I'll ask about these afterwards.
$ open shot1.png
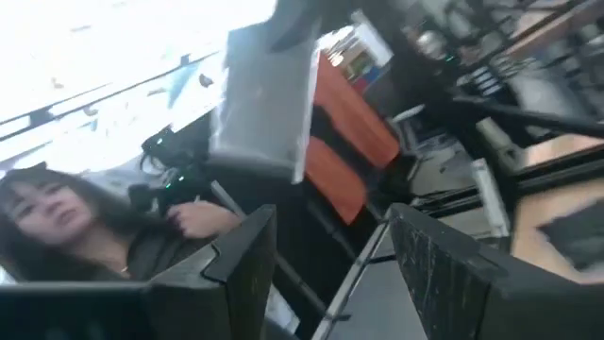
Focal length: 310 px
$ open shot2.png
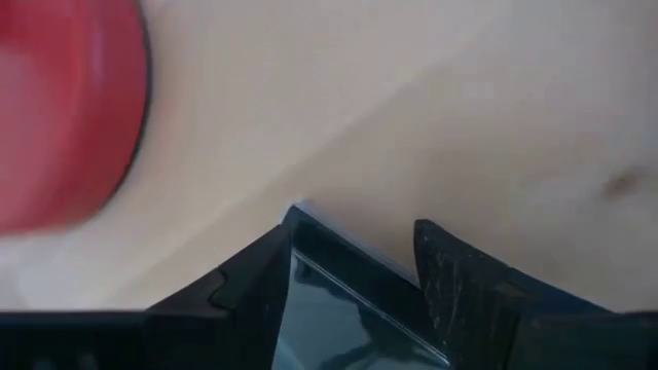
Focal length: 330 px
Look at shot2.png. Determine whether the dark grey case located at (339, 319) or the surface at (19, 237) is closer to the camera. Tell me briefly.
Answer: Closer: the dark grey case located at (339, 319)
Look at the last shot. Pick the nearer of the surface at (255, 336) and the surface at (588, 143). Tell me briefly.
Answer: The surface at (255, 336), by the look of it.
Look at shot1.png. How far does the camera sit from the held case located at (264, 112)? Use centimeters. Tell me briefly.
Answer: Around 26.7 cm.
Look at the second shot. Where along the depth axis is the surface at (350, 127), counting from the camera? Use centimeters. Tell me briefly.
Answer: Maybe 11.4 cm.
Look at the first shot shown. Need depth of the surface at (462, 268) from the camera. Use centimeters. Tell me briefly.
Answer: Estimated at 6.8 cm.
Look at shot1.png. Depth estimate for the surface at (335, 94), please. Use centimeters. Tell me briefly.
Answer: I'd say 311.0 cm.
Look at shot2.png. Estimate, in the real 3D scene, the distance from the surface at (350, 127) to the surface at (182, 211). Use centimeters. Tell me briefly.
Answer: Roughly 8.0 cm.
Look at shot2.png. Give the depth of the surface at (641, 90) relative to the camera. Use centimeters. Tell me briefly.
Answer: 8.7 cm from the camera.
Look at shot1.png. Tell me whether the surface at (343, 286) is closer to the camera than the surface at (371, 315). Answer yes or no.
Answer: no
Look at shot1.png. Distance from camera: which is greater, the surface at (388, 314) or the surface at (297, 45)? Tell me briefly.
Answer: Looks like the surface at (388, 314).
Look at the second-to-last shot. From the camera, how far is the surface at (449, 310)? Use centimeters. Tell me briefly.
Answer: Roughly 7.4 cm from the viewpoint.
